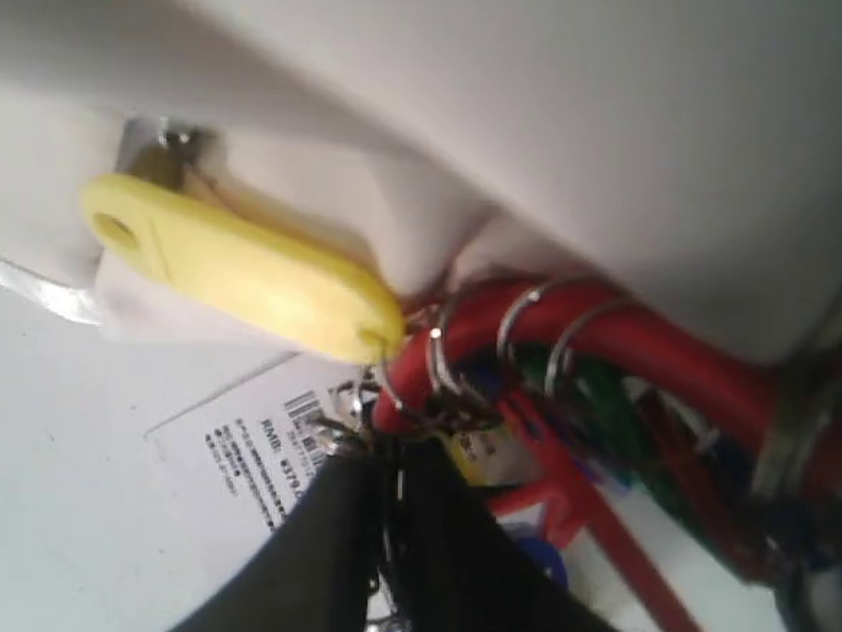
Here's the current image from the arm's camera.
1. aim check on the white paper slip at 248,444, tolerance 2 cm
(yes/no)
no
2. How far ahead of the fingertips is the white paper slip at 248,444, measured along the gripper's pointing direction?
approx. 4.6 cm
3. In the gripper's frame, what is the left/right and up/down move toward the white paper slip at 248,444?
3.2 cm left, 2.1 cm down
